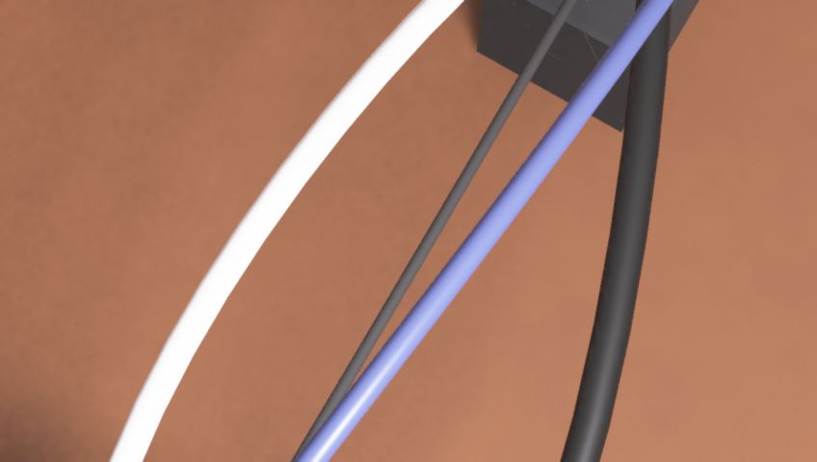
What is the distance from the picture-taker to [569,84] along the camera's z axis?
840mm

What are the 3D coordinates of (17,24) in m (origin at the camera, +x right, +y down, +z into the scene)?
(-0.153, -0.081, 0.865)

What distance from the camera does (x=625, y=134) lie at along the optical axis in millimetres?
645

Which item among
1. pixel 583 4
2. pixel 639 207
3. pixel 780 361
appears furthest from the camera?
pixel 780 361

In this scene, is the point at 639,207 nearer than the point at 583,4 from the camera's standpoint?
Yes

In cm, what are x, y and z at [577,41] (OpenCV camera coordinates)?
(6.1, -6.8, 79.6)

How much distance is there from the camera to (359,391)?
0.511 meters

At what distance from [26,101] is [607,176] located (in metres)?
0.228

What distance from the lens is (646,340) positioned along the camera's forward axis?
0.838m

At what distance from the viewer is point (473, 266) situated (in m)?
0.519

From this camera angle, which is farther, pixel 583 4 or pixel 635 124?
pixel 583 4

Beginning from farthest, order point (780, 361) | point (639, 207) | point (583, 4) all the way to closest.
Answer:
point (780, 361)
point (583, 4)
point (639, 207)

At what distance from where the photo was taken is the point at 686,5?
2.649 feet

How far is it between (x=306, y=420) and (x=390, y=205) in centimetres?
9.0

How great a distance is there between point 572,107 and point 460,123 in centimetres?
32.1

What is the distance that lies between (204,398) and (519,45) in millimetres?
179

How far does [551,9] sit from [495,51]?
70 millimetres

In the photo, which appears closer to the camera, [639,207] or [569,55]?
[639,207]

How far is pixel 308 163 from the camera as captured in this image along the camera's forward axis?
64.5 cm

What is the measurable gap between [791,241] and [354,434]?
18.5 centimetres

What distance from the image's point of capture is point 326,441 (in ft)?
1.677

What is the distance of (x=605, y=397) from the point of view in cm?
62.4

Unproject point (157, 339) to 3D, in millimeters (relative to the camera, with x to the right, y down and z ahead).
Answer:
(-95, 41, 833)
